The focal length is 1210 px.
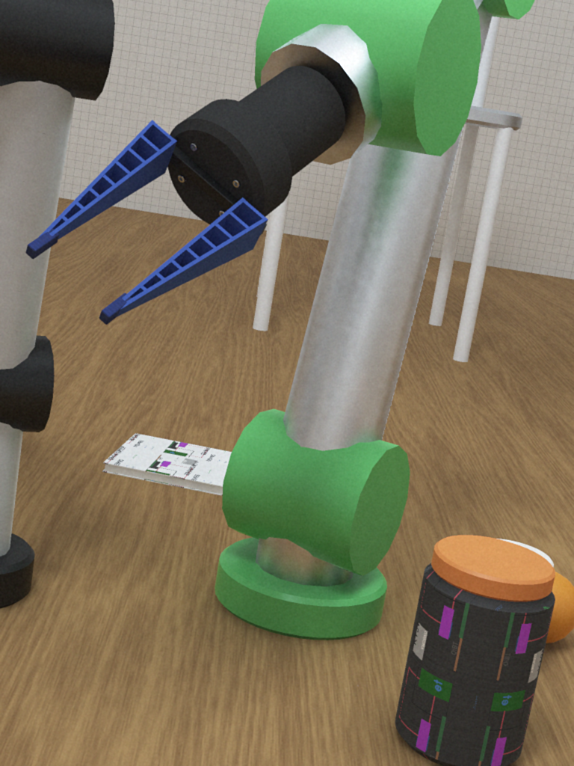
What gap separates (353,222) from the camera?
3.181 ft

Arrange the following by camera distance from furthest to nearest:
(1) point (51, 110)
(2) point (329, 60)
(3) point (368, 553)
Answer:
(3) point (368, 553) > (1) point (51, 110) > (2) point (329, 60)

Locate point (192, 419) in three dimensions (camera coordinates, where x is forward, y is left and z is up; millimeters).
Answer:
(1561, 122, -47)

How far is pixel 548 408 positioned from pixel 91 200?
4.602ft

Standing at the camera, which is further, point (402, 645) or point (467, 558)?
point (402, 645)

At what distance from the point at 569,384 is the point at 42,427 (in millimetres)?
1459

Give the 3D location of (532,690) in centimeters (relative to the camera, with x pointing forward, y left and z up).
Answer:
(80.9, -16.4, -20.5)

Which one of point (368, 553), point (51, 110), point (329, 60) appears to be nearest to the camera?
point (329, 60)

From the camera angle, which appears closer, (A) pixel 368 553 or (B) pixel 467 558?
(B) pixel 467 558

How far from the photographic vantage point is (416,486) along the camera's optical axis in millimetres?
1428

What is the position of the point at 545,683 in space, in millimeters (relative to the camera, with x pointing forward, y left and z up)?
(959, -205, -238)

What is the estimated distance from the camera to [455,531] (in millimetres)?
1289

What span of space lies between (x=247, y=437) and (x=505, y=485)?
0.59 m

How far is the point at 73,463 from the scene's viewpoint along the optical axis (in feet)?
4.29

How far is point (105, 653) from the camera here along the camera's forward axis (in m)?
0.89

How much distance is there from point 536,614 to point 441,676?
0.245 feet

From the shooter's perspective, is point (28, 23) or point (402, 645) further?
point (402, 645)

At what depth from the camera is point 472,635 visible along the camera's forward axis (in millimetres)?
781

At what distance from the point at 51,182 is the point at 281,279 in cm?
210.3

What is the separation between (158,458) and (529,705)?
0.62 m

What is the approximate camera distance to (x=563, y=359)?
8.084ft

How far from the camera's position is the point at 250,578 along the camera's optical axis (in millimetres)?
980

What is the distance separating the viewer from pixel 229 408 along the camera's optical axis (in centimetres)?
164.7
